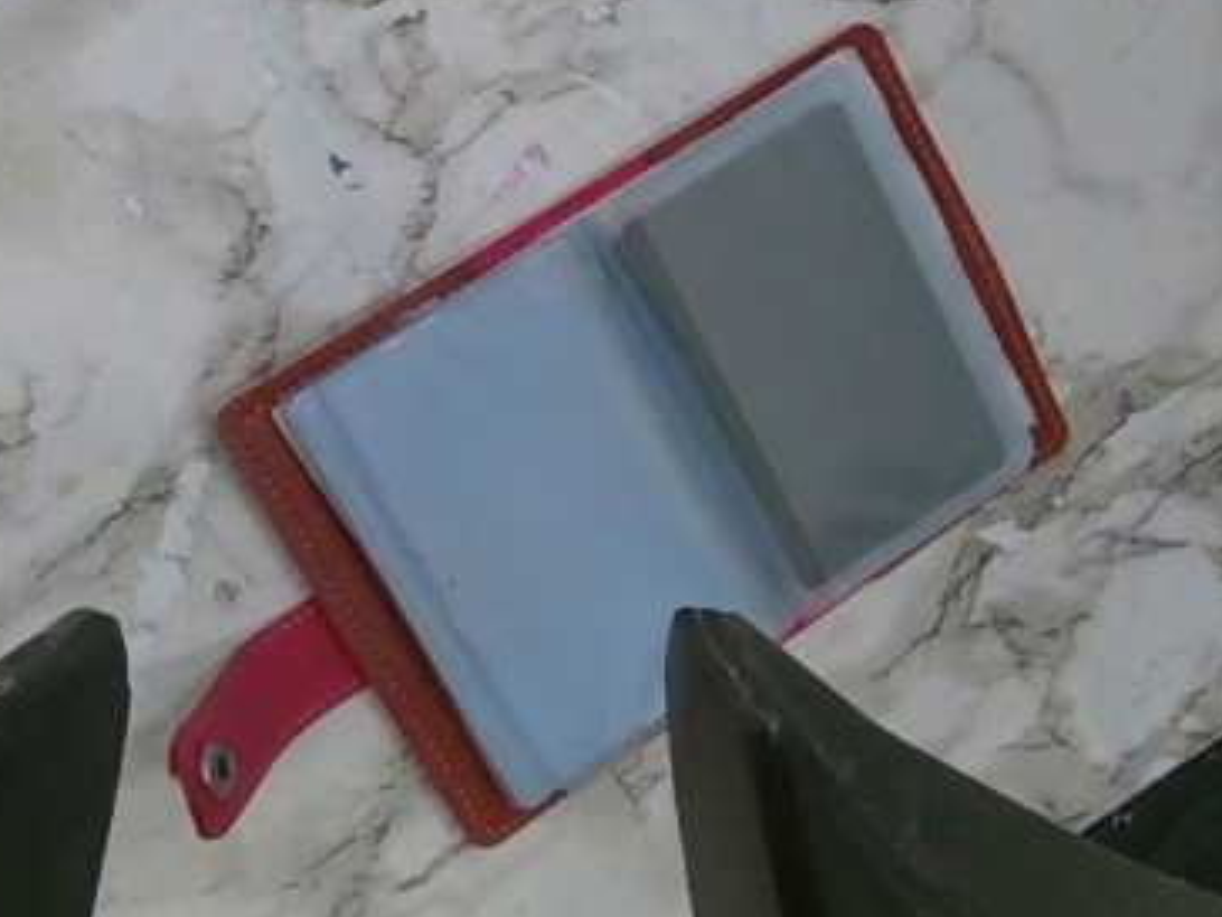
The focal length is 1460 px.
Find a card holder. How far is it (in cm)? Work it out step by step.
Location: (683, 408)
Endpoints: (175, 736), (980, 245)
Size in pixels = √((980 - 175)² + (736 - 245)²) = 943 px
Real size ≈ 19.4 cm
Distance from the camera = focal length × real size / size in pixels = 1460 × 19.4 / 943 = 30.0 cm
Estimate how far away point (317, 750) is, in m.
0.287
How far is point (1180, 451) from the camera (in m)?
0.332
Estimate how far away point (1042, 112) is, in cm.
31.5
